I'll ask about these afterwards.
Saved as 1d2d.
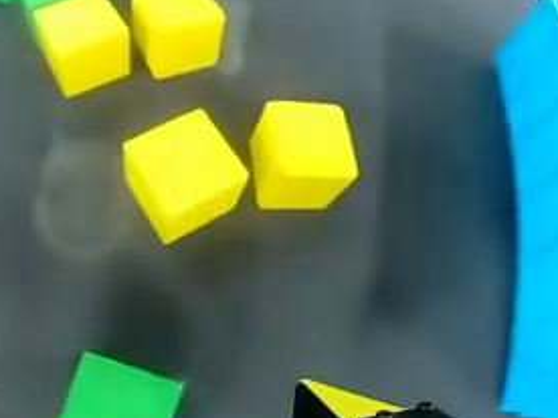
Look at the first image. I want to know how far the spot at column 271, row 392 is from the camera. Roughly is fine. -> It's roughly 138 millimetres from the lens.
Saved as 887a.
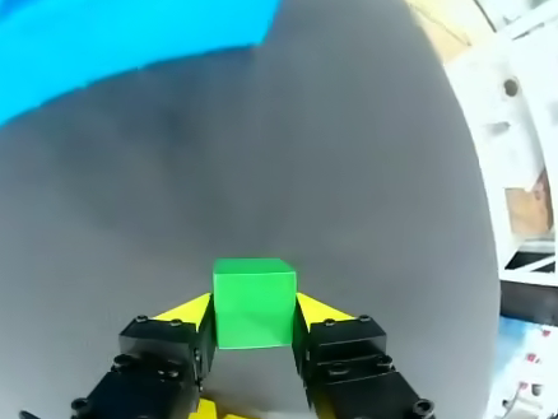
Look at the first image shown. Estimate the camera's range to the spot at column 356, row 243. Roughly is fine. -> Somewhere near 168 millimetres.
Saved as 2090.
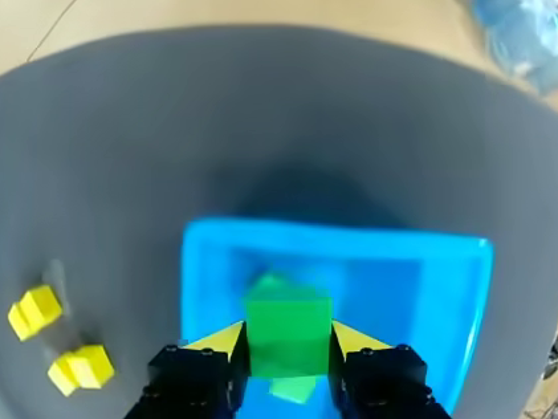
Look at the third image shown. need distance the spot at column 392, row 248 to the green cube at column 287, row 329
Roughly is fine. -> Roughly 64 millimetres in a straight line.
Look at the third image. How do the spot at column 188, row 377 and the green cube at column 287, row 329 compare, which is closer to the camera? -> The spot at column 188, row 377 is closer.
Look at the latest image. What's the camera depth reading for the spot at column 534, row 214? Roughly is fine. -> 193 millimetres.
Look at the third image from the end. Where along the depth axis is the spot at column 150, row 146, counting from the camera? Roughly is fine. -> 125 millimetres, roughly.
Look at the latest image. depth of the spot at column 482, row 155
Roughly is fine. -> I'd estimate 195 millimetres.
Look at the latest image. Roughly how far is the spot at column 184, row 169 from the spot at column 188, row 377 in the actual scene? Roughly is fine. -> Just about 157 millimetres.
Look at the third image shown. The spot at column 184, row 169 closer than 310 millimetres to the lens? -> yes
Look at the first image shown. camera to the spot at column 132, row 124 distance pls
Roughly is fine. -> About 159 millimetres.
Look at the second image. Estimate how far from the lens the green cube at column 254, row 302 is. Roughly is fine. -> The depth is 92 millimetres.
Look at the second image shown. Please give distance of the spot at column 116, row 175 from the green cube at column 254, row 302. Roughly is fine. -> My estimate is 92 millimetres.
